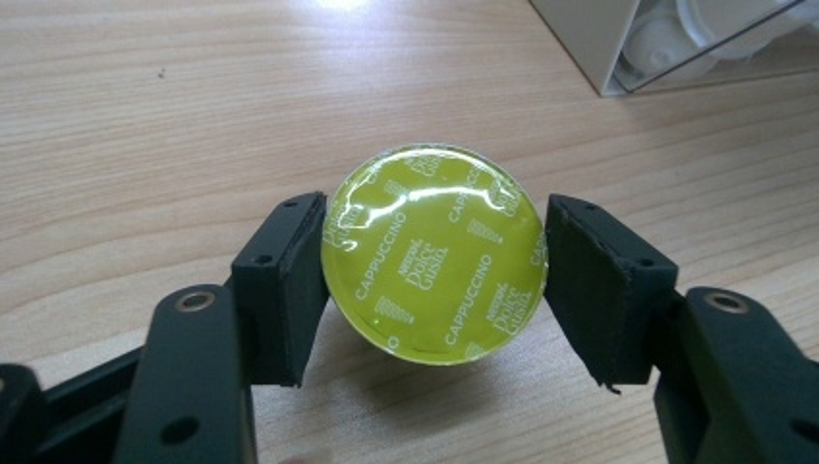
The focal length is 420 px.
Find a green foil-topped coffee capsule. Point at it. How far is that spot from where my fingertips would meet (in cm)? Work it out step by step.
Where the fingertips would meet: pixel (428, 214), depth ≈ 10.8 cm
Green foil-topped coffee capsule: pixel (433, 246), depth ≈ 8.6 cm
Forward = object depth - fingertip depth = 8.6 - 10.8 = -2.2 cm
Right of the fingertips ≈ 0.0 cm
Down from the fingertips ≈ 0.8 cm
Distance = sqrt(forward^2 + right^2 + down^2) = sqrt((-2.2)^2 + 0.0^2 + 0.8^2) = 2.3 cm
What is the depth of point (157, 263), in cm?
13.3
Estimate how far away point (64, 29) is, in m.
0.186
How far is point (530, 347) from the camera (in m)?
0.130
